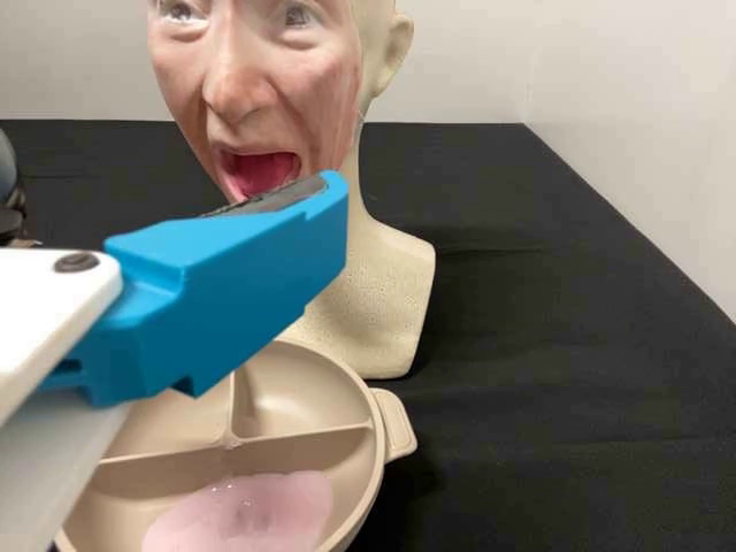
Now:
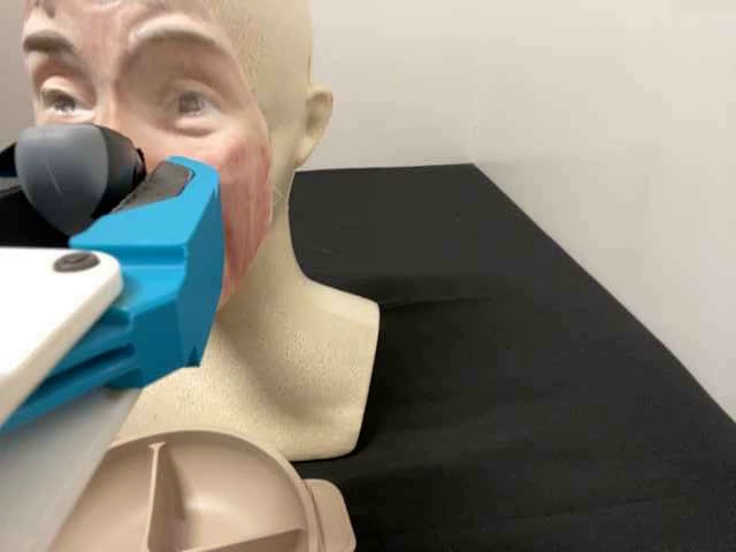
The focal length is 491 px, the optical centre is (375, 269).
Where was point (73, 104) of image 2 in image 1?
[188, 12]
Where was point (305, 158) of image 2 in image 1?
[382, 88]
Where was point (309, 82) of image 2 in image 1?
[395, 11]
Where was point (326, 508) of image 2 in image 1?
[389, 413]
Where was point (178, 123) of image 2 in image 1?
[284, 36]
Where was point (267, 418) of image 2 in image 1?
[329, 337]
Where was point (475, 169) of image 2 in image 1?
[527, 130]
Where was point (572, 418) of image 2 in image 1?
[619, 362]
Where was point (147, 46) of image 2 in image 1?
out of view
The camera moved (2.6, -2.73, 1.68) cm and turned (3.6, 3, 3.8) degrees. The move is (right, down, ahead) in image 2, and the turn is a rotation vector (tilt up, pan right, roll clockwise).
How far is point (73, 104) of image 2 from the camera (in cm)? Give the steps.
Same point in image 1: (188, 12)
Lens distortion: small
Without the rotation = (188, 12) rotated by (-3.6, -3, -3.8) degrees = (148, 58)
Shift in x = 148 - 73 = 75 px
Pixels from centre = 148 - 375 = -227 px
Depth = (focal length · move right - pixels from centre · move ahead) / shift = (491 · 2.6 - (-227) · 1.68) / 75 = (1276.6 - (-381.36)) / 75 = 1657.96 / 75 = 22.1 cm
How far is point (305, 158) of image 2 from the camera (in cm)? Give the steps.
Same point in image 1: (382, 88)
Lens distortion: small
Without the rotation = (382, 88) rotated by (-3.6, -3, -3.8) degrees = (346, 123)
Shift in x = 346 - 305 = 41 px
Pixels from centre = 346 - 375 = -29 px
Depth = (focal length · move right - pixels from centre · move ahead) / shift = (491 · 2.6 - (-29) · 1.68) / 41 = (1276.6 - (-48.72)) / 41 = 1325.32 / 41 = 32.3 cm
